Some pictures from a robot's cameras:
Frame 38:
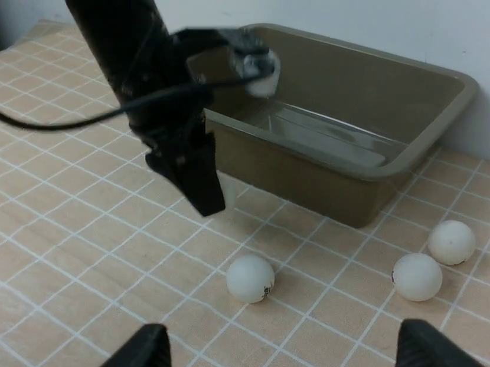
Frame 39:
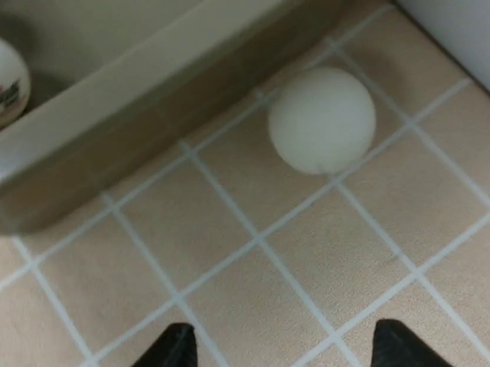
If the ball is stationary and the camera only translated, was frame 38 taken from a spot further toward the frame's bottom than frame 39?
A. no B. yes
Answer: A. no
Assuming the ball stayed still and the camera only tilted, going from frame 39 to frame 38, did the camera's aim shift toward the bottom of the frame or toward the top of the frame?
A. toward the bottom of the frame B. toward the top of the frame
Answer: B. toward the top of the frame
